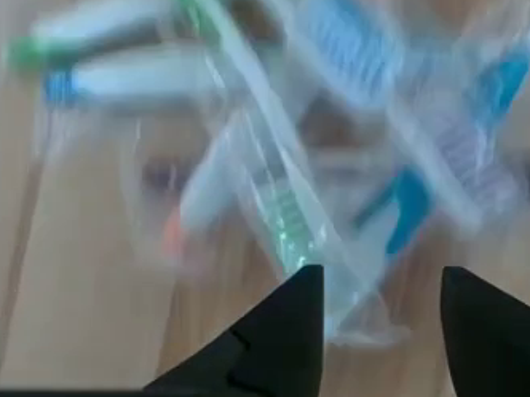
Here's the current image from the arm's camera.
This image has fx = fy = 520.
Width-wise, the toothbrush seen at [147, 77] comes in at 1.7 centimetres.
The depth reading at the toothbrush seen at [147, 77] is 14.0 centimetres.
